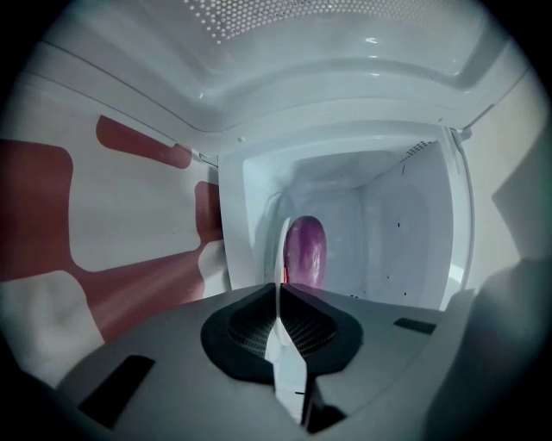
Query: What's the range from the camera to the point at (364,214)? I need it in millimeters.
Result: 299 mm
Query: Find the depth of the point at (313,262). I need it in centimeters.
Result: 13.3 cm
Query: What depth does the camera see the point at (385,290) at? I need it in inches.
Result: 8.4 in
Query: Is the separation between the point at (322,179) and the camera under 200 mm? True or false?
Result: false
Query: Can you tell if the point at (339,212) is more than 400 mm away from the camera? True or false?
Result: false
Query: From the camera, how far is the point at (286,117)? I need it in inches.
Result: 2.9 in
